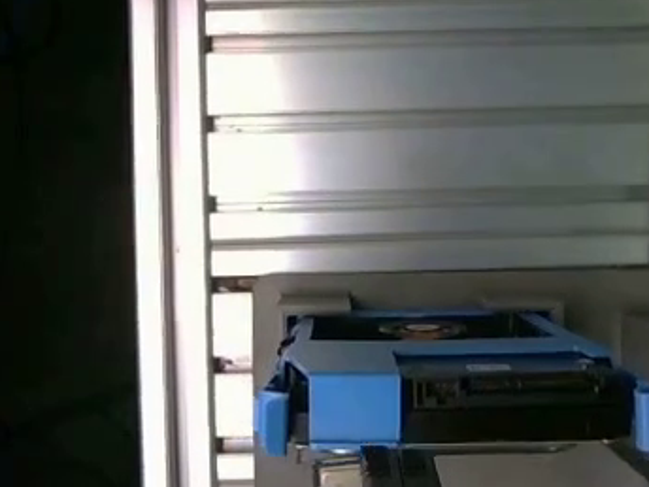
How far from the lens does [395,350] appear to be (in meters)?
0.244

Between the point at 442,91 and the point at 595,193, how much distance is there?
0.300 ft

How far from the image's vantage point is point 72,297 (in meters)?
1.217

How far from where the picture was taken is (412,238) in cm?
37.0

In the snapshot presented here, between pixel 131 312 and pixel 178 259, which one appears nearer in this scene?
pixel 178 259

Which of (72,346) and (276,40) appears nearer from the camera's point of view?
(276,40)

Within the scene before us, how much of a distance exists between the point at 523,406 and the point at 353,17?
22.2 cm

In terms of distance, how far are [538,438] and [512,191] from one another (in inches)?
6.86

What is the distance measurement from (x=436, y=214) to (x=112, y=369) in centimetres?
96.5

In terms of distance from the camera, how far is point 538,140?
14.41 inches

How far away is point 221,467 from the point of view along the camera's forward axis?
377 mm

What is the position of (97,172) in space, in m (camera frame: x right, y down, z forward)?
(-0.366, -0.115, 1.208)

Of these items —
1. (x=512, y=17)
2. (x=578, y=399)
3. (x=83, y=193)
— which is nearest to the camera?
(x=578, y=399)

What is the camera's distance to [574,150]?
36.6 cm

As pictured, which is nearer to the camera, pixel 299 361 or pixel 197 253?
pixel 299 361

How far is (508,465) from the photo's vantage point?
0.365m

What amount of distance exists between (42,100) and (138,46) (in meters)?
0.922

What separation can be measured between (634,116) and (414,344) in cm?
19.2

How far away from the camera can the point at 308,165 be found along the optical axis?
0.369 meters

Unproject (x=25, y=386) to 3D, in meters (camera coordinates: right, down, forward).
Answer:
(-0.480, 0.228, 1.226)

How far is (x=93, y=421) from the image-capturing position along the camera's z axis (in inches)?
48.36

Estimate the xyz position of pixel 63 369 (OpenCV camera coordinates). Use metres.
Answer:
(-0.420, 0.200, 1.224)

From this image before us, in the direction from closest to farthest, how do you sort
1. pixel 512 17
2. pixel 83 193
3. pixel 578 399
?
1. pixel 578 399
2. pixel 512 17
3. pixel 83 193
